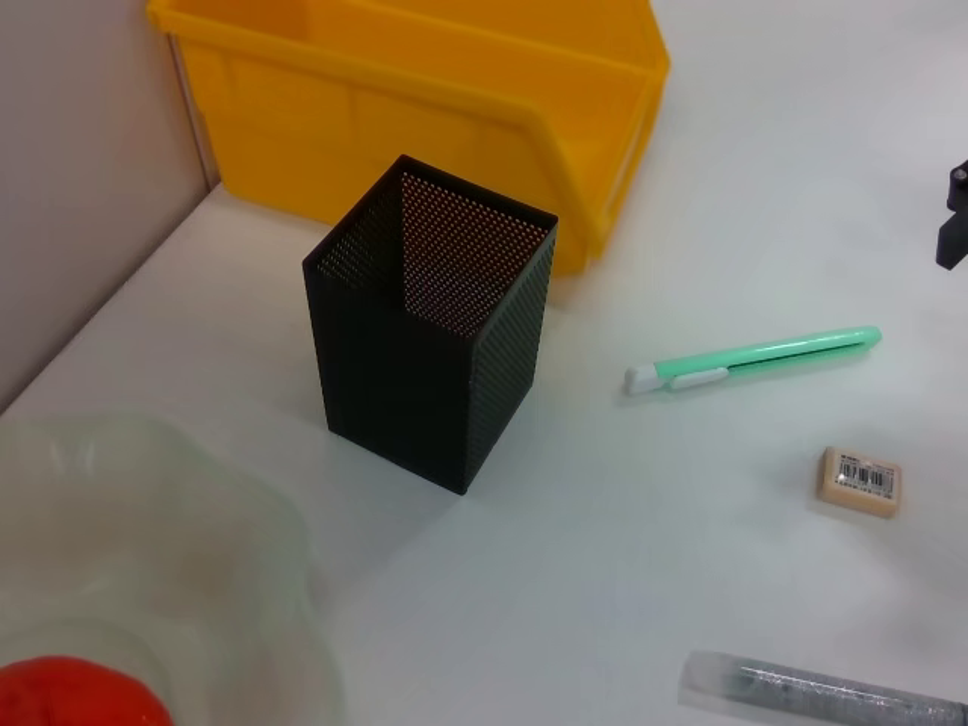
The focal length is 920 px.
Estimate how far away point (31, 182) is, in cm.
39.7
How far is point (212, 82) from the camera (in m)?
0.436
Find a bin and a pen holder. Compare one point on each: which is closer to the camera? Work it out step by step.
Bin: pixel (425, 89), depth ≈ 38.9 cm
Pen holder: pixel (431, 341), depth ≈ 32.5 cm
Comparison: 32.5 < 38.9
Closer: pen holder
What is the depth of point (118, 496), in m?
0.361
